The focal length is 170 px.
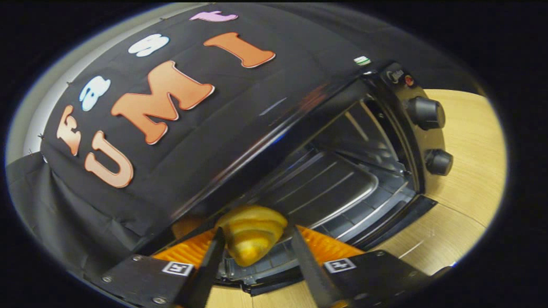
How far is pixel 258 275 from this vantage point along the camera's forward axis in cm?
17.8

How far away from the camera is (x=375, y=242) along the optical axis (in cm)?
16.0

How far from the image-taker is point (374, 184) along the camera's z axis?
0.190m

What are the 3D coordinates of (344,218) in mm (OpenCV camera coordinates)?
(90, 89, 188)

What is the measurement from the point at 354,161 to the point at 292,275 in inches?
8.02

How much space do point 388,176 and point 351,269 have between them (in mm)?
168

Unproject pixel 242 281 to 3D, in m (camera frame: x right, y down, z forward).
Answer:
(-0.040, 0.207, 0.178)

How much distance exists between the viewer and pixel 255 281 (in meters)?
0.178

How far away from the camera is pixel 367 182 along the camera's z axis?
0.197 metres

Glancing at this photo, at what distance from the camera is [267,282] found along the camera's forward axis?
0.578ft

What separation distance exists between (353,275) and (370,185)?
0.163 metres

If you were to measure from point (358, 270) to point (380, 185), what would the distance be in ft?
0.528

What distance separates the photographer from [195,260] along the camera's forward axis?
0.075 m

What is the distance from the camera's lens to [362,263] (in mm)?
62

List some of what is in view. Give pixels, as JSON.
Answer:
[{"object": "toaster oven", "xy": [388, 132]}, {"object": "metal tray", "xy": [330, 189]}, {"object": "wooden bench", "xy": [462, 185]}]
